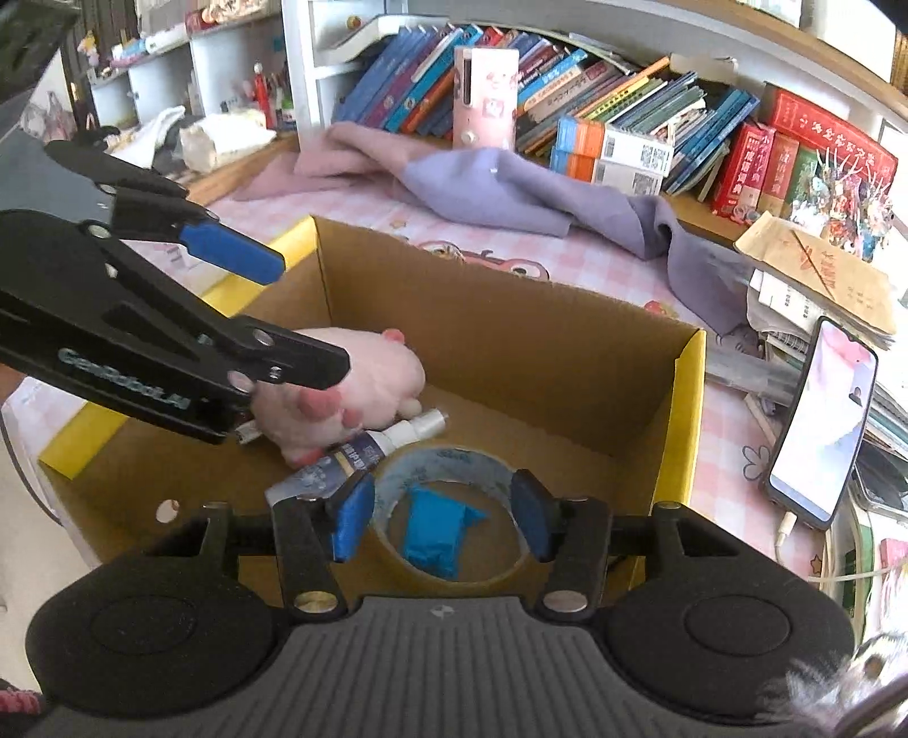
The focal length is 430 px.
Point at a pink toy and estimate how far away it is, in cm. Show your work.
Location: (383, 385)
Edges: (255, 419), (410, 350)
Size in the image = sqrt((410 - 255)**2 + (419 - 350)**2) = 170 px
Physical size ~ 10.2 cm
Depth = focal length * physical size / size in the image = 430 * 10.2 / 170 = 25.8 cm
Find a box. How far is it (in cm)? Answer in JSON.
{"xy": [581, 388], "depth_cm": 23.1}
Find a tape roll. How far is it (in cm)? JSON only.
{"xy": [427, 465], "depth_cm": 22.5}
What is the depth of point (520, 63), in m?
0.438
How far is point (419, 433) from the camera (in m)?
0.248
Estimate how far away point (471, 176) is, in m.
0.434
